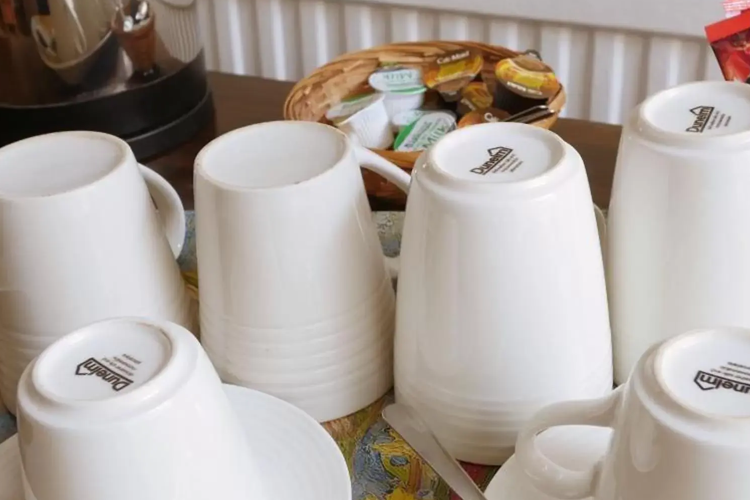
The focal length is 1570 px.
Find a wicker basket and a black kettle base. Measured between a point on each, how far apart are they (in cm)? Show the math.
Wicker basket: at (355, 81), depth ~ 86.1 cm
Black kettle base: at (138, 141), depth ~ 87.0 cm
Offset across the image ~ 12.5 cm
Depth offset = 87.0 - 86.1 = 0.9 cm
Distance = sqrt(offset across the image**2 + depth offset**2) = sqrt(12.5**2 + 0.9**2) = 12.5 cm
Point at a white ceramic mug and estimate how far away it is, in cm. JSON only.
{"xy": [500, 286], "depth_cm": 57.7}
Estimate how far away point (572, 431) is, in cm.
57.5
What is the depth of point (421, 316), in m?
0.597
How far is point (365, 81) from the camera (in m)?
0.862
